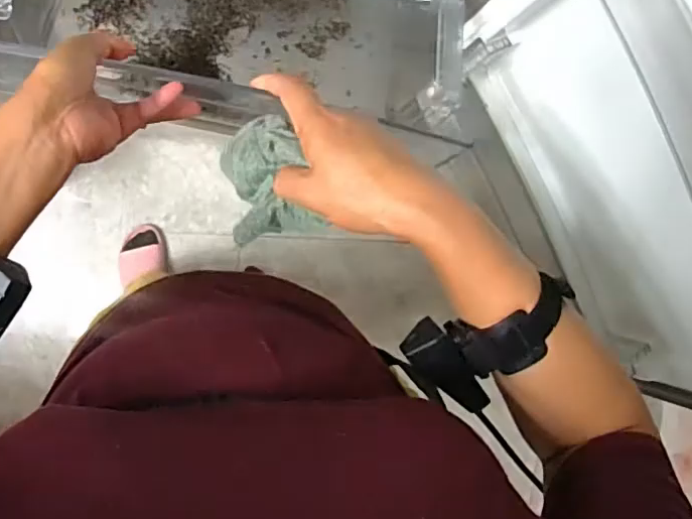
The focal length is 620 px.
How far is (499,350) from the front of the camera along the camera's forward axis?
37.3 cm

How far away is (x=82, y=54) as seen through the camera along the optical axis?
354 millimetres

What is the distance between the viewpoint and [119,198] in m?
1.329

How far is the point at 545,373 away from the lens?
0.374m

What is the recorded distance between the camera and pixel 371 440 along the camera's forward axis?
295mm

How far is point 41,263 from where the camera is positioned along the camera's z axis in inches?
49.93

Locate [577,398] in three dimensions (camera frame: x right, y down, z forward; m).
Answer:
(0.151, 0.090, 0.374)

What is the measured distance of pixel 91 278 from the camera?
1.308 meters

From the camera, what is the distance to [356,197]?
0.359 meters

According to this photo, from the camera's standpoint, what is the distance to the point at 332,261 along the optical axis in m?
1.440
